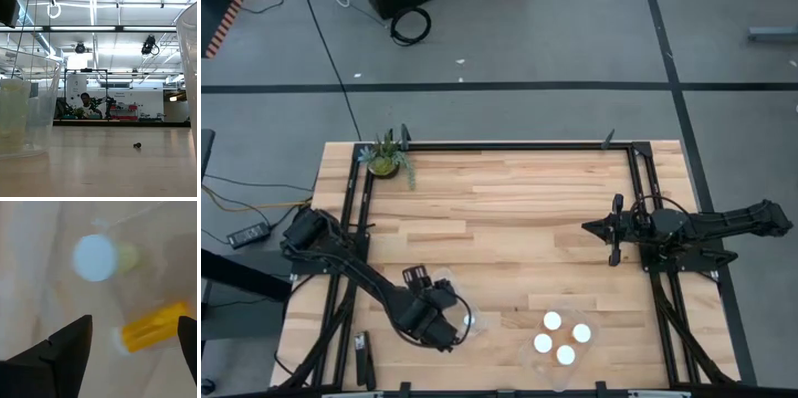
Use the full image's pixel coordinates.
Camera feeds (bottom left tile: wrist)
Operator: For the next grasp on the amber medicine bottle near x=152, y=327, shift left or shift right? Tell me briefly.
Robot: The amber medicine bottle near x=152, y=327? right.
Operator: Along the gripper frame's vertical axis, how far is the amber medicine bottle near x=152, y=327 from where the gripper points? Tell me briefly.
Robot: Roughly 25 mm down.
